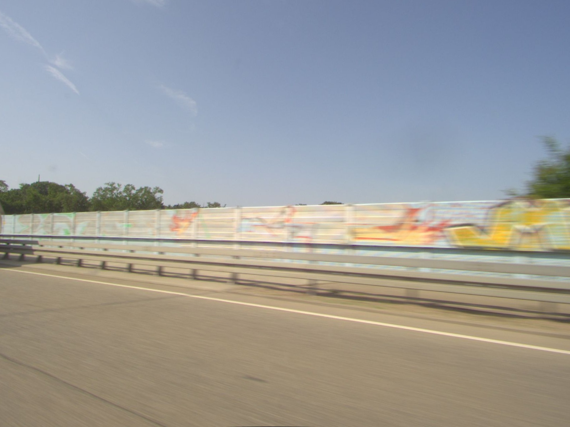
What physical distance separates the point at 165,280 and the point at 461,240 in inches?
293

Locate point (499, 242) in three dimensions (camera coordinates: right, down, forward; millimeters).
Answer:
(4952, 660, 8338)

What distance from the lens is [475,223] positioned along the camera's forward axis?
8.62 metres

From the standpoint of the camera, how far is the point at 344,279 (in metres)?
6.79

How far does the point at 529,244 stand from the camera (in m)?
8.05

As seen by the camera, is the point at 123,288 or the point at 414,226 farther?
the point at 414,226

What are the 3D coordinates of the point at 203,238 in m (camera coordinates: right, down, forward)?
(-3.02, 0.87, 12.77)

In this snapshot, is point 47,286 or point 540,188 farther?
point 540,188

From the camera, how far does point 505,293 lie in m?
5.56

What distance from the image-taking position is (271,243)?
1130cm

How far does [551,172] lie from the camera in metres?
9.84

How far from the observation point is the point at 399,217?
948 cm

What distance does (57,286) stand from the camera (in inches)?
323

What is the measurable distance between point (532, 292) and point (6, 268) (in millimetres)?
14260

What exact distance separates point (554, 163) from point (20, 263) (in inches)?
682

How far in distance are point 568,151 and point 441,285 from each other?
271 inches

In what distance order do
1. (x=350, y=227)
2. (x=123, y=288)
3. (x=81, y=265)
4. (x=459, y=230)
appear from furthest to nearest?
1. (x=81, y=265)
2. (x=350, y=227)
3. (x=459, y=230)
4. (x=123, y=288)

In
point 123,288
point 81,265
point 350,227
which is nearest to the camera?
point 123,288

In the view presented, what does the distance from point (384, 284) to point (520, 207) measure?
13.7 feet

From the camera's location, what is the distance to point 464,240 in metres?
8.67

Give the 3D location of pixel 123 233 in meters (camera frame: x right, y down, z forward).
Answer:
(-7.09, 0.83, 14.96)

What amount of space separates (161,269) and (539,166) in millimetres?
11647

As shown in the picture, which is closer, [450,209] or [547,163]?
[450,209]
